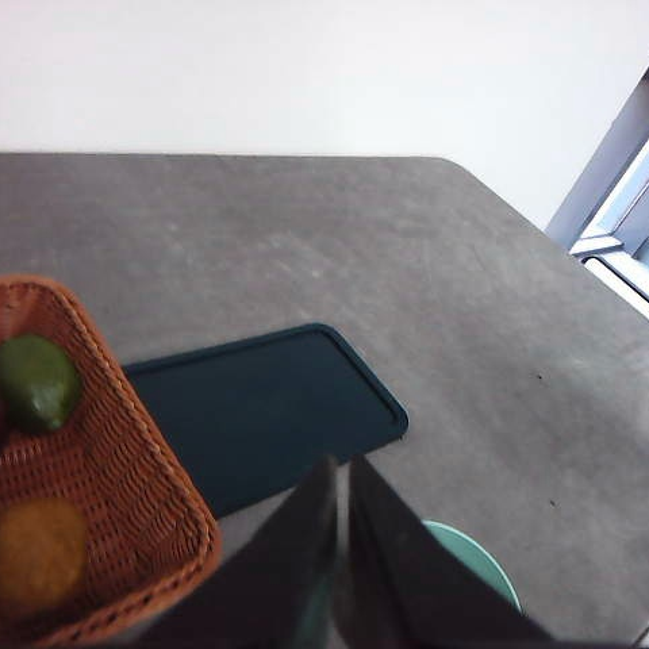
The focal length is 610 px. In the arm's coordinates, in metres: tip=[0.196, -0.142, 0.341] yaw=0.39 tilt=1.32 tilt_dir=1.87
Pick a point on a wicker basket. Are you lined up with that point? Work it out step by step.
Wicker basket: pixel (110, 463)
Where the gripper would land, going straight down: below the image
Error right in the image ≈ -0.084 m
Error up in the image ≈ 0.217 m
Image right, in the arm's axes = (cos(yaw), sin(yaw)) = (cos(0.39), sin(0.39)) = (0.925, 0.380)
Image up, in the arm's axes = (-sin(yaw), cos(yaw)) = (-0.380, 0.925)
Move = error right · image right + error up · image up = -0.084 · (0.925, 0.380) + 0.217 · (-0.380, 0.925) = (-0.160, 0.169) m
Goal = tip + move = (0.196, -0.142) + (-0.160, 0.169) = (0.036, 0.027) m
Length of the move = √((-0.160)² + 0.169²) = 0.233 m
Lined up (within 0.02 m)? 0.233 ≥ 0.02, so no
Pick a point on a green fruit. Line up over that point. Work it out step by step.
Green fruit: pixel (38, 381)
Where the gripper would land, going straight down: below the image
Error right in the image ≈ -0.144 m
Error up in the image ≈ 0.244 m
Image right, in the arm's axes = (cos(yaw), sin(yaw)) = (cos(0.39), sin(0.39)) = (0.925, 0.380)
Image up, in the arm's axes = (-sin(yaw), cos(yaw)) = (-0.380, 0.925)
Move = error right · image right + error up · image up = -0.144 · (0.925, 0.380) + 0.244 · (-0.380, 0.925) = (-0.226, 0.171) m
Goal = tip + move = (0.196, -0.142) + (-0.226, 0.171) = (-0.030, 0.029) m
Length of the move = √((-0.226)² + 0.171²) = 0.283 m
Already lined up (within 0.02 m)? 0.283 ≥ 0.02, so no
